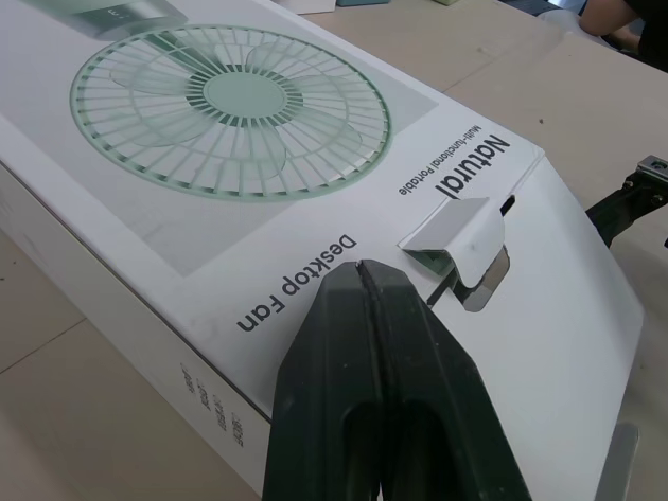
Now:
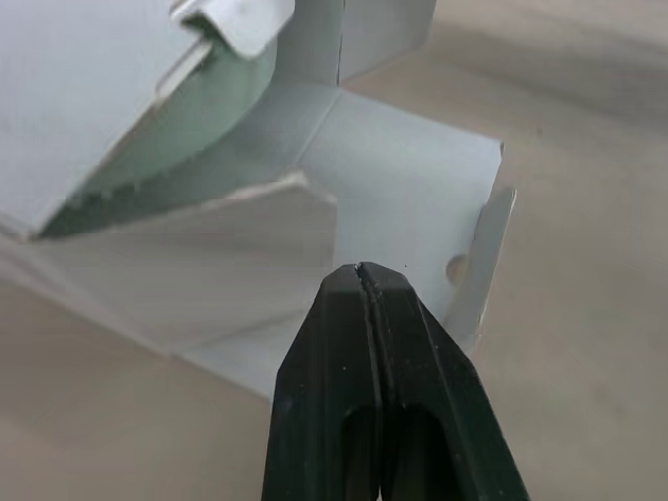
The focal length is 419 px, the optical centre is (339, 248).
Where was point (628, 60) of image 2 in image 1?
out of view
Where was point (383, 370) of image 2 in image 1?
on the gripper
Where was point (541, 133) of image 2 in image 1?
[647, 365]
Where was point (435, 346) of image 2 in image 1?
on the gripper
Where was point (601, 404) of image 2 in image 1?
out of view
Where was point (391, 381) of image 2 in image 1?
on the gripper
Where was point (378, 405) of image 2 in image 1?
on the gripper
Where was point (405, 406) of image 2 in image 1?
on the gripper
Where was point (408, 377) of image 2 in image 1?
on the gripper
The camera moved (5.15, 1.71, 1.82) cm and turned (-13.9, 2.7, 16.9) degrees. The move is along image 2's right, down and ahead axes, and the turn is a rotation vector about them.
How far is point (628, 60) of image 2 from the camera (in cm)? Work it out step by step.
In image 1: out of view, so can't triangulate
Depth ≈ 23.8 cm
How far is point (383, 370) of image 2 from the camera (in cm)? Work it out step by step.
In image 1: it moves with the camera, so can't triangulate
Depth ≈ 6.0 cm
